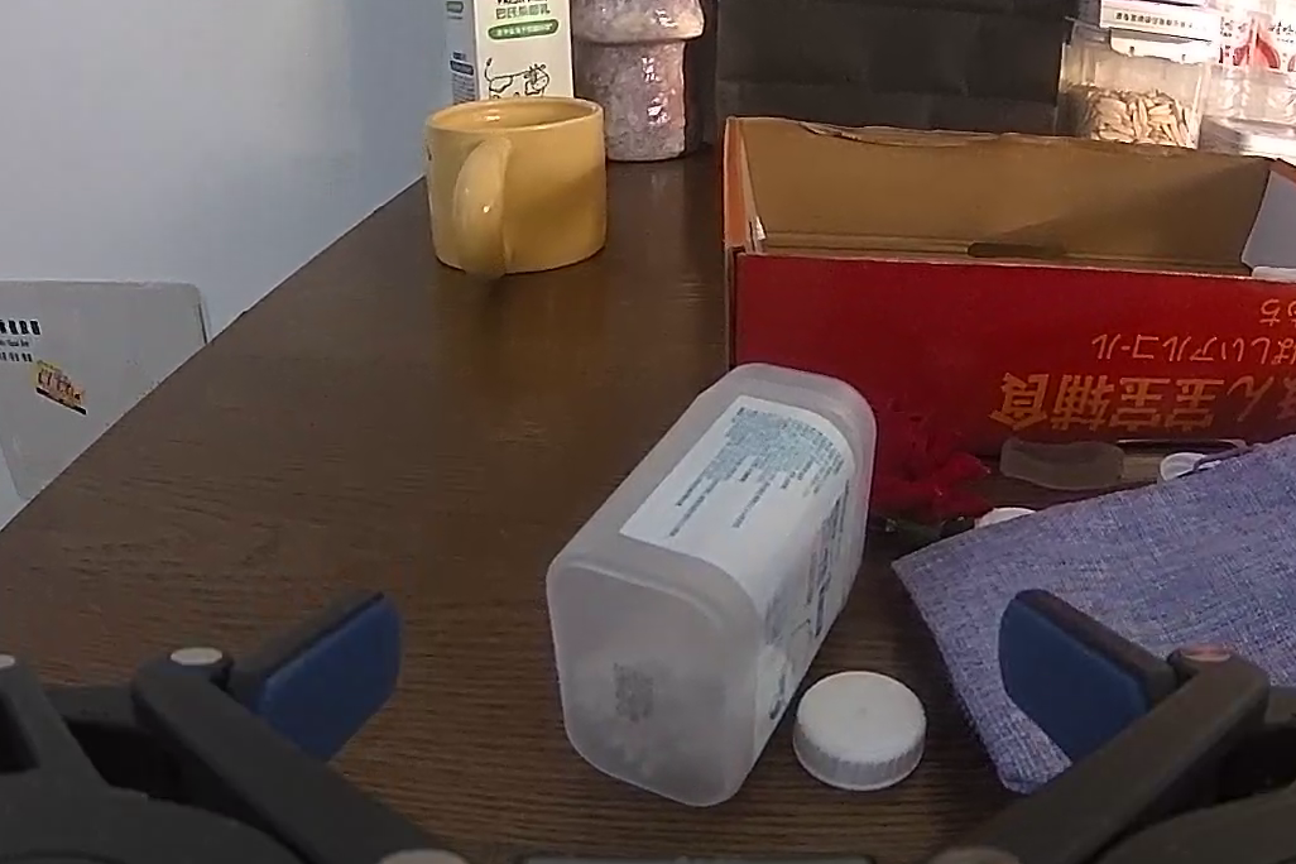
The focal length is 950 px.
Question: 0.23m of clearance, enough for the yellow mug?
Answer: yes

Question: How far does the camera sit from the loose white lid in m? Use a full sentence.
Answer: The loose white lid sits 0.191m from the camera.

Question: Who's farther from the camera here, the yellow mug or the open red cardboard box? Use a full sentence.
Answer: In this photo, of the yellow mug and the open red cardboard box, the more distant one is the yellow mug.

